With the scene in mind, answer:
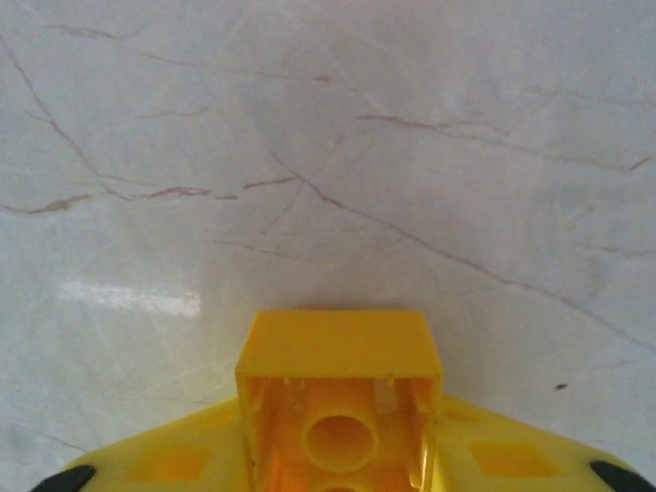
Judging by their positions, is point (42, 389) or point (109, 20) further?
point (42, 389)

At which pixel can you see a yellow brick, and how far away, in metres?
(340, 347), 0.073 metres

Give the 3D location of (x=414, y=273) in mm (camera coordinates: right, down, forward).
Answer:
(17, 5, 84)

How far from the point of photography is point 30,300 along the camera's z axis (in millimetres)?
90

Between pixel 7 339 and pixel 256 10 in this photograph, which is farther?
pixel 7 339

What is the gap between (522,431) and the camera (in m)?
0.071

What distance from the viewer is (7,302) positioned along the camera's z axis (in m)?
0.090

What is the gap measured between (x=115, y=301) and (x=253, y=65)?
54 millimetres

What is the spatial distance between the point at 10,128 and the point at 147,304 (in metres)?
0.040

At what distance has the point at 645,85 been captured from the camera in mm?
71

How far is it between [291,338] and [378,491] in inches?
1.37

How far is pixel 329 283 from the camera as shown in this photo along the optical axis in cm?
8.6

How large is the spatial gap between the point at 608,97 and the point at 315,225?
5.4 centimetres

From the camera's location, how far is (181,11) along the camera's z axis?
0.070 m

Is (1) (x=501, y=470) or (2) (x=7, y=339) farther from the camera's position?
(2) (x=7, y=339)

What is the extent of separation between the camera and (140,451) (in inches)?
2.72

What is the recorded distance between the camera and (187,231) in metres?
0.083

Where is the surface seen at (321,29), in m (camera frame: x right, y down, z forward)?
(-0.001, -0.035, 0.070)
